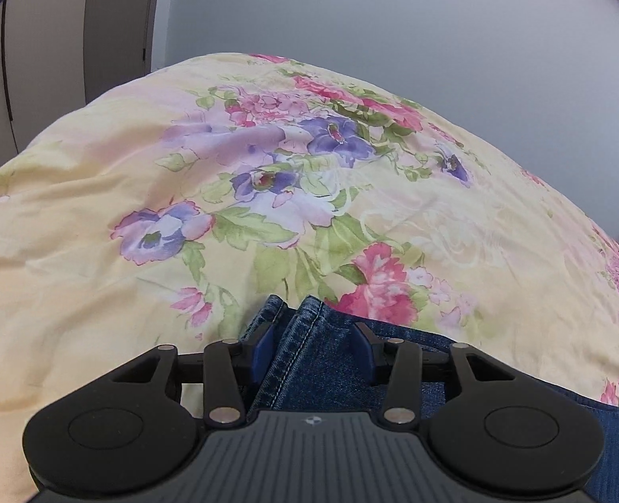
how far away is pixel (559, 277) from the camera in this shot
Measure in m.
0.299 m.
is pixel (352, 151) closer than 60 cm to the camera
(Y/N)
Y.
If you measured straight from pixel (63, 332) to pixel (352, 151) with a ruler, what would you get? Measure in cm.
32.9 cm.
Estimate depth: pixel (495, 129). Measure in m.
1.370 m.
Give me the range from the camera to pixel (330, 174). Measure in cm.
28.9 cm.
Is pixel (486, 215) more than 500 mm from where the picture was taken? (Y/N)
N.
